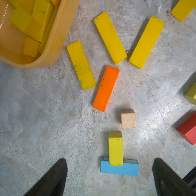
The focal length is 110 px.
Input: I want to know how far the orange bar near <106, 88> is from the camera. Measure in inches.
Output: 9.0 inches
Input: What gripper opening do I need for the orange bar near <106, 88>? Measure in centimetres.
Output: 2.8 centimetres
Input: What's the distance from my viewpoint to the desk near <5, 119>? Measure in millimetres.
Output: 262 millimetres
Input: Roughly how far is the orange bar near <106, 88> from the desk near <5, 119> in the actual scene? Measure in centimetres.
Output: 25.2 centimetres
